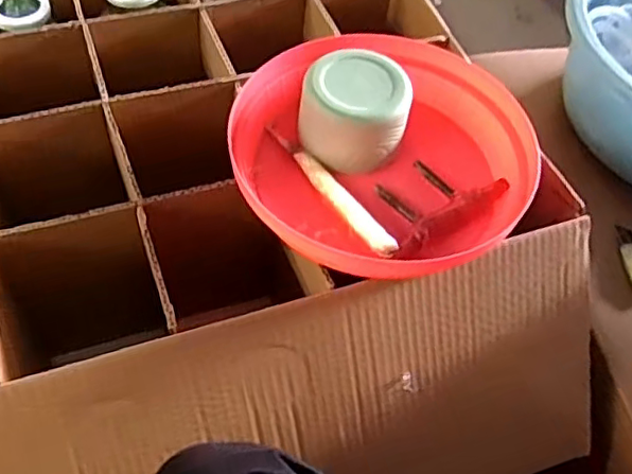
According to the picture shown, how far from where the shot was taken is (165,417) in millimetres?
438

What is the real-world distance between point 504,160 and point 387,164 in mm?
95

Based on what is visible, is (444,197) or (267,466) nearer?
(267,466)

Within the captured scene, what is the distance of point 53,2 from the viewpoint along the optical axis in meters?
0.648

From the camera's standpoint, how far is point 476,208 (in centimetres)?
48.2

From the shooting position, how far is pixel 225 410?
450 mm

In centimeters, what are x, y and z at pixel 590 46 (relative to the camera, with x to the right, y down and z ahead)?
(28.6, -19.9, 67.6)

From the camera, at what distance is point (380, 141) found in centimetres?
49.3

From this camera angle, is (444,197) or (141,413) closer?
(141,413)

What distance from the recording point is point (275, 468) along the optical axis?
334 mm

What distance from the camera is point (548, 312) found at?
1.759 feet

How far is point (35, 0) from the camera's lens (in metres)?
0.630

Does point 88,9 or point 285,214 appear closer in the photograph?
point 285,214

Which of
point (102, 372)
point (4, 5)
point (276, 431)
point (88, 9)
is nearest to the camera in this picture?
point (102, 372)

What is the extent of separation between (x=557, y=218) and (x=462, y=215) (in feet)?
0.365

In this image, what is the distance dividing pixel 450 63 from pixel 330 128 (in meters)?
0.137

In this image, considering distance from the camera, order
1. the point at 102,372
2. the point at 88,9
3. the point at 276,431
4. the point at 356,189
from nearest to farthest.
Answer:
the point at 102,372 → the point at 276,431 → the point at 356,189 → the point at 88,9

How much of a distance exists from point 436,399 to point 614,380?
0.657ft

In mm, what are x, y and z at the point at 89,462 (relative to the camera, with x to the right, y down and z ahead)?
(-155, 154, 427)

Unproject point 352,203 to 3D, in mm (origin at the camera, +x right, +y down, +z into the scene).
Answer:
(28, -26, 485)

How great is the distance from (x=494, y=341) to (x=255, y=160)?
9.64 inches

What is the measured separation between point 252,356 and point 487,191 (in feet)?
0.721

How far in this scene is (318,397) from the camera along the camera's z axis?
477mm
